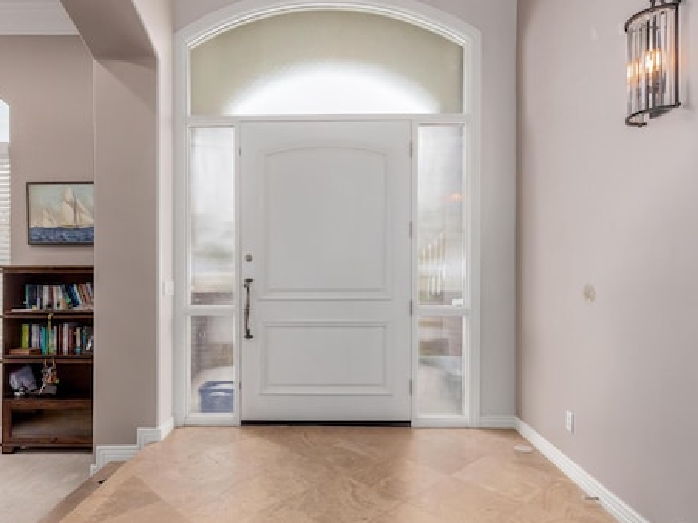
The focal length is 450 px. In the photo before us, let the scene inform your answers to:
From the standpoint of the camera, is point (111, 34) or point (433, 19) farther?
point (433, 19)

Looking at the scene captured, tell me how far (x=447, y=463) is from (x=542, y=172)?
1.90m

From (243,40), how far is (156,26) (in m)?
0.64

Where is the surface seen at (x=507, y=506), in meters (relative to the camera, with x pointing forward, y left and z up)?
(2.16, -0.76, -1.20)

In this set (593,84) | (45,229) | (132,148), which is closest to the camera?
(593,84)

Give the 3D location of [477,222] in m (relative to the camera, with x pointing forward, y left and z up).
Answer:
(3.28, -0.92, 0.27)

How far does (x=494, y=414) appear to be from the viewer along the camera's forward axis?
3266 mm

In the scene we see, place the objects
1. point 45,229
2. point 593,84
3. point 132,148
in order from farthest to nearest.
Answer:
point 45,229 → point 132,148 → point 593,84

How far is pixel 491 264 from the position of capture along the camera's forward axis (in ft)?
10.8

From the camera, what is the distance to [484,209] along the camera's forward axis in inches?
130

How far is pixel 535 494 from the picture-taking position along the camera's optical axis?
2.28 m

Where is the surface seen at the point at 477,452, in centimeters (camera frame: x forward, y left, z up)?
(281, -81, -121)

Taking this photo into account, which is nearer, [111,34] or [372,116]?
[111,34]

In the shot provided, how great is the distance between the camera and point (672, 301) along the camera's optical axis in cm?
182

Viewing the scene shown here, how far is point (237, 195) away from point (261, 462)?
6.04 ft

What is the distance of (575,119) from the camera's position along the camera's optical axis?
8.34 ft

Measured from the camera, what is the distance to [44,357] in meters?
3.27

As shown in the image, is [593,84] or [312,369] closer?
[593,84]

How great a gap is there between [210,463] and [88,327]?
164cm

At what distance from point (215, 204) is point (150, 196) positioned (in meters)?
0.48

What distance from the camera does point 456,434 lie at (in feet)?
10.2

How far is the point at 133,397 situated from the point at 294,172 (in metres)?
1.92

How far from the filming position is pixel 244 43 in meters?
3.37
